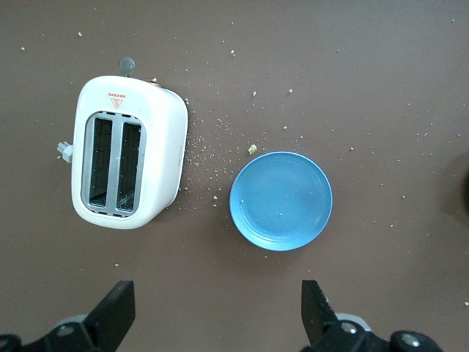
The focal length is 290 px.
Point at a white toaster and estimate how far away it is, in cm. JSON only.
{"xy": [130, 132], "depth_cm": 41.4}
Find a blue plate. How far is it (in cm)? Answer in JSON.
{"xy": [281, 197], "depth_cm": 56.2}
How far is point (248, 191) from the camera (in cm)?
56.1
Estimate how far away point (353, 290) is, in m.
0.599
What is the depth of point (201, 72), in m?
0.530
